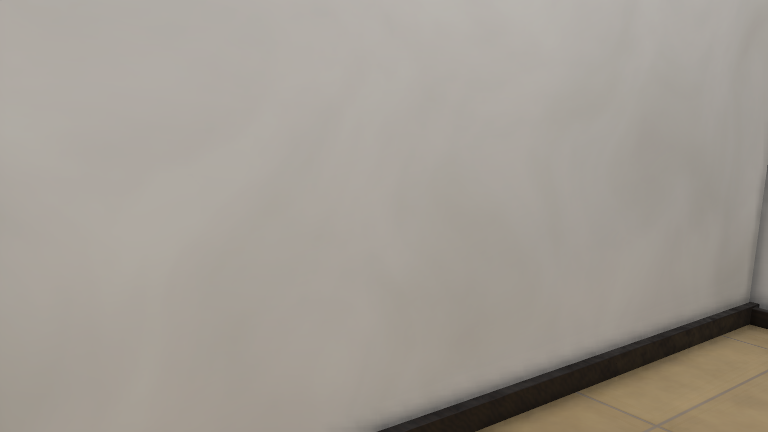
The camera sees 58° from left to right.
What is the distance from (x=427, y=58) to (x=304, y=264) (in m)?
0.36

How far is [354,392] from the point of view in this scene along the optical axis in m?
1.06

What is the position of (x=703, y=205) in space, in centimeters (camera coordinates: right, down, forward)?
(75.4, -2.5, 165.1)

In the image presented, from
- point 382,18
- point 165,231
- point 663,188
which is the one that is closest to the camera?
point 165,231

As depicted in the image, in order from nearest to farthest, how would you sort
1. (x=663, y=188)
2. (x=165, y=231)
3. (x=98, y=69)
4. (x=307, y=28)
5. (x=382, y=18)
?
(x=98, y=69)
(x=165, y=231)
(x=307, y=28)
(x=382, y=18)
(x=663, y=188)

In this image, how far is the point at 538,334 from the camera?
132.7cm

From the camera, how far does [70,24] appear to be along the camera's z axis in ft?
2.39

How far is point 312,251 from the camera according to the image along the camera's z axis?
969 mm

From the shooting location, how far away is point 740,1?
160.5 cm

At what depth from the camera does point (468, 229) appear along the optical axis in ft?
3.80

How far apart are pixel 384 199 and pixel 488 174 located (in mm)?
223

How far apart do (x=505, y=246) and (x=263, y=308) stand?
18.84 inches

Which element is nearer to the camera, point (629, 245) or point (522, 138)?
point (522, 138)

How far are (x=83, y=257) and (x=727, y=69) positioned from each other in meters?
1.46

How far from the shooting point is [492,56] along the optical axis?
1.13 meters

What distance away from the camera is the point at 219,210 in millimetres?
871

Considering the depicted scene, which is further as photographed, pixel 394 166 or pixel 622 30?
pixel 622 30

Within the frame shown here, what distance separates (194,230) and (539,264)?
0.68 meters

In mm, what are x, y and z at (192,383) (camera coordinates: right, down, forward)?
(-242, 212, 886)

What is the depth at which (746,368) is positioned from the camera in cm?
154.9

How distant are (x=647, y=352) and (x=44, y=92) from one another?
1.31m

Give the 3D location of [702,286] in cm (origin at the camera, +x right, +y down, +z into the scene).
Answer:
(78.1, 17.3, 171.5)

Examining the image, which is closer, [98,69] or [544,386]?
[98,69]
